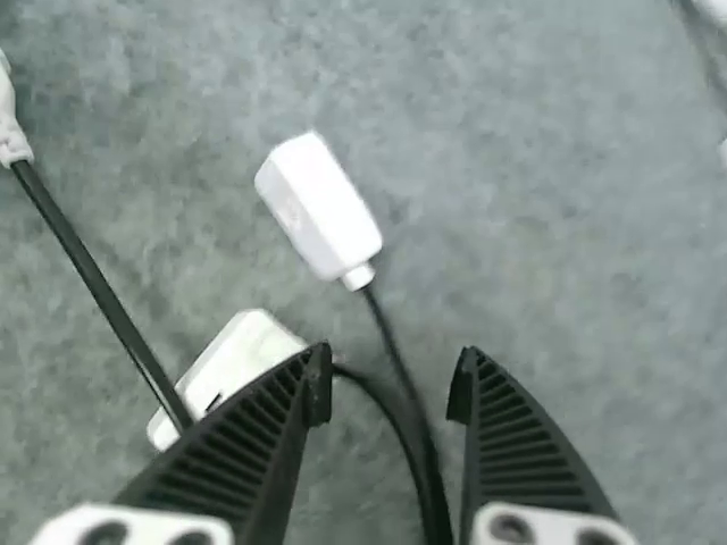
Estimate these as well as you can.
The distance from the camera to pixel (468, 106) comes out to 25.3 cm.
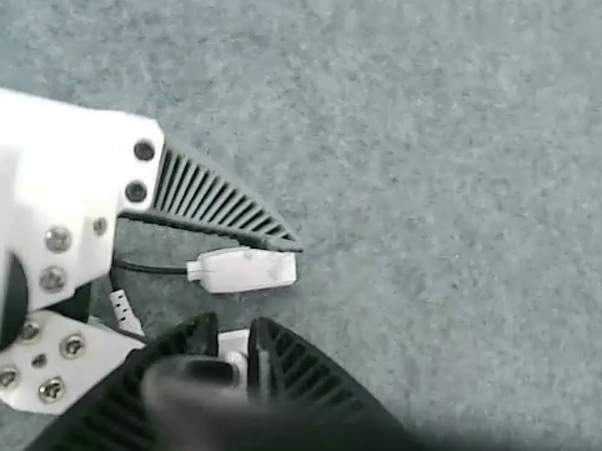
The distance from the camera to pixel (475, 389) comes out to 36.1 cm.
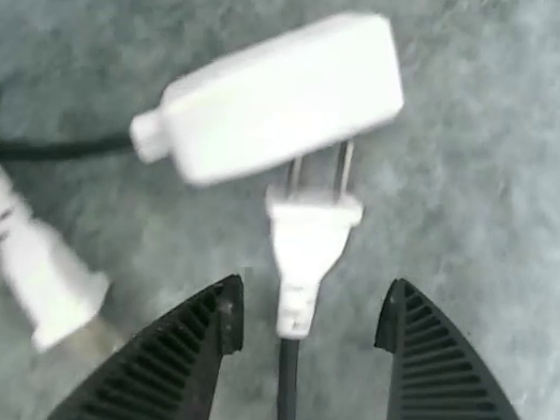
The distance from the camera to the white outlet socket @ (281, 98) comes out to 9.8 cm.
